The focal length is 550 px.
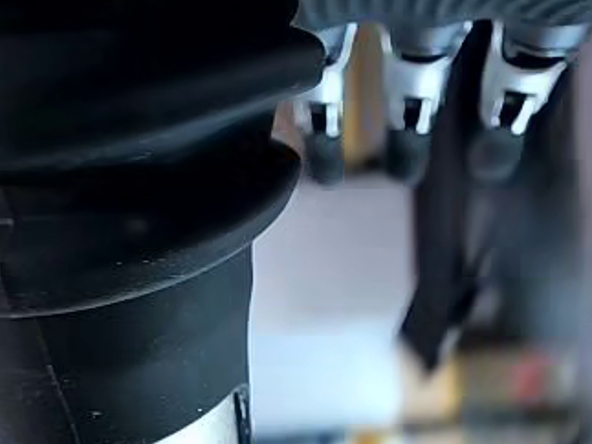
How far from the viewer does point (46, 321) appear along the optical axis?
6.6 centimetres

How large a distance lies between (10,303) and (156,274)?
15 mm

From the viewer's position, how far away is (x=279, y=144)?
0.078 m

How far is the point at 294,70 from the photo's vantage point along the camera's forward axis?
0.067 metres

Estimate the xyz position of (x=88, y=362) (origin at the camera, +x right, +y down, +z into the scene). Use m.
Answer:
(-0.025, 0.017, 0.069)

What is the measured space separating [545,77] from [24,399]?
12.8 centimetres

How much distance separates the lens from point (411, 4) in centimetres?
9.3

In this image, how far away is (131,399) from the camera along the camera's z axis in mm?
72

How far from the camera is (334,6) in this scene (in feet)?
0.309

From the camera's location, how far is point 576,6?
9.5 cm

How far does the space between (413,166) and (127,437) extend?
0.126 meters

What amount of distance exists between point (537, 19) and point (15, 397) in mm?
103

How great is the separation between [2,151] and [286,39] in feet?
0.107

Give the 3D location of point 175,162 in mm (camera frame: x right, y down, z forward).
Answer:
(-13, -7, 64)

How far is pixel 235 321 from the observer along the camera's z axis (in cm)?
7.9

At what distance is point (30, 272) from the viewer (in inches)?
2.33

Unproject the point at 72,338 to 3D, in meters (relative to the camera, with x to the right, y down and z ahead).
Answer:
(-0.026, 0.014, 0.067)
